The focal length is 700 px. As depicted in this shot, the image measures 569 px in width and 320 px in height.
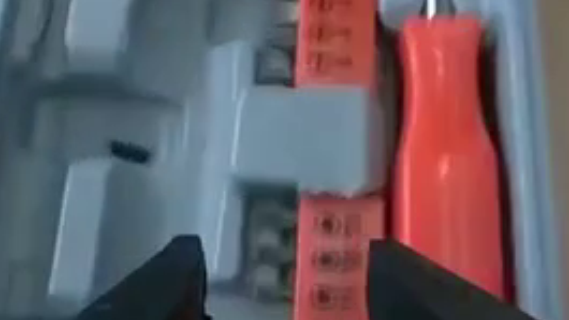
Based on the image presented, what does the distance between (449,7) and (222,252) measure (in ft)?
0.25

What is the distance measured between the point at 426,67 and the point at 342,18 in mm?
23

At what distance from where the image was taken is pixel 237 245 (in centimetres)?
14.5

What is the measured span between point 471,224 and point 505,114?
0.03 meters

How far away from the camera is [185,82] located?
16.6 centimetres

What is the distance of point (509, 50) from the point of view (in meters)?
0.15

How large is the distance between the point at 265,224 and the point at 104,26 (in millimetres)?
58

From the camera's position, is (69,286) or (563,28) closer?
(69,286)

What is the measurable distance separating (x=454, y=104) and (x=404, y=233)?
0.096ft

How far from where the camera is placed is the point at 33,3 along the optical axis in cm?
15.8

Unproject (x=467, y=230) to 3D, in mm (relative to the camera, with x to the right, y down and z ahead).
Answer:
(34, 13, 137)

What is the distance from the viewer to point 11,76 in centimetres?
15.2

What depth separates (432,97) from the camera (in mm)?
149

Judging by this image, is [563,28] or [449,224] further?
[563,28]

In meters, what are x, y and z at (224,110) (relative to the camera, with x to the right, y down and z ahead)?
(-0.014, -0.011, 0.158)

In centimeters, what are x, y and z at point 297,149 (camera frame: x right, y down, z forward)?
(0.2, -0.2, 14.7)

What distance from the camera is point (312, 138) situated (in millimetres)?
149

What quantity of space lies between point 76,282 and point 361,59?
0.255 ft

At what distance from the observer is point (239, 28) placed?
0.17 m

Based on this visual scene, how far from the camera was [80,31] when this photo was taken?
155mm
